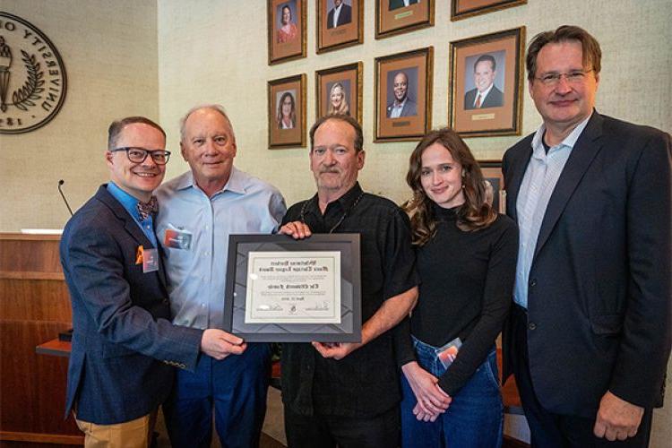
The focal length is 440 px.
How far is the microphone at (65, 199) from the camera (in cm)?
357.0
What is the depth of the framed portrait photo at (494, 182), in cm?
222.7
